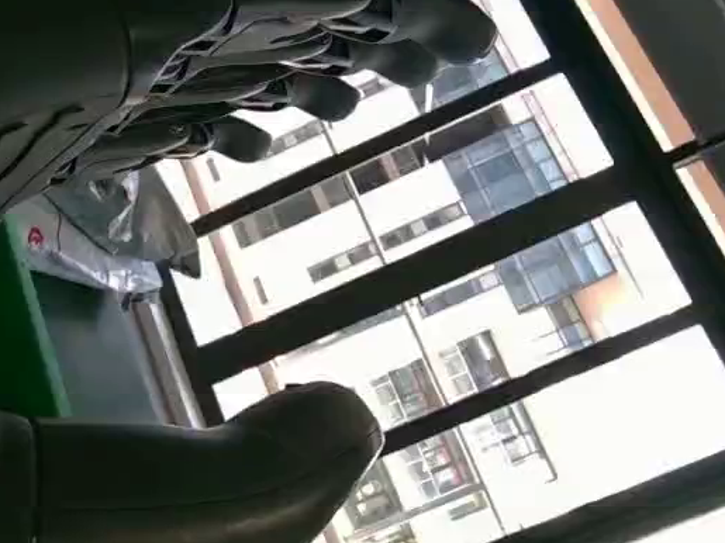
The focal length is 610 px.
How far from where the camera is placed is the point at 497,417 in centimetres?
208.1

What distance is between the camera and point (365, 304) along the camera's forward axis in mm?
2217

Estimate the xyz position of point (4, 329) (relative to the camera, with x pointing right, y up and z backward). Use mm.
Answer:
(-238, -39, -390)

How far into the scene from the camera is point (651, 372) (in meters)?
2.02

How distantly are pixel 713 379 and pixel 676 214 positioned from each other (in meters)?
0.54

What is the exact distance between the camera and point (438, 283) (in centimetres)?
218.1

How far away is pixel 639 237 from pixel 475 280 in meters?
0.55

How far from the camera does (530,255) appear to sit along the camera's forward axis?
2.15 metres

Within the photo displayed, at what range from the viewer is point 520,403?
2.07 m

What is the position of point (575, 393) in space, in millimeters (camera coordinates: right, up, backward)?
(690, -397, -2053)

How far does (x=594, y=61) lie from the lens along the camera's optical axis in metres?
2.18

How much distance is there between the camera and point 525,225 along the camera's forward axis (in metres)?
2.15

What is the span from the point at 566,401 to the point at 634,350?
0.27 m

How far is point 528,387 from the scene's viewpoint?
6.808ft

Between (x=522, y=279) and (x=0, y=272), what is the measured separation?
191.5 cm

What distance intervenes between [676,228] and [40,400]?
6.869 ft

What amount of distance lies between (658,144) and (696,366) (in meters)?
0.74

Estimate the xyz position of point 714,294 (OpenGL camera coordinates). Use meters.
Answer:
(1.114, -0.073, -2.013)
